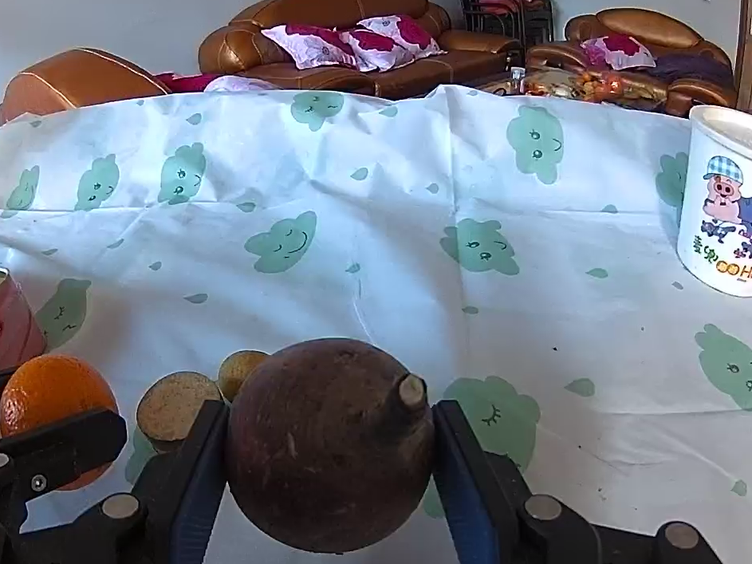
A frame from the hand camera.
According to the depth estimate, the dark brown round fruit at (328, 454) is 9.0 centimetres from the camera.
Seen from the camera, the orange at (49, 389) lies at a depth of 13.5 centimetres.
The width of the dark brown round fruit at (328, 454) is 4.3 centimetres.
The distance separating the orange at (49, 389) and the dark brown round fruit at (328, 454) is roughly 9.9 centimetres.
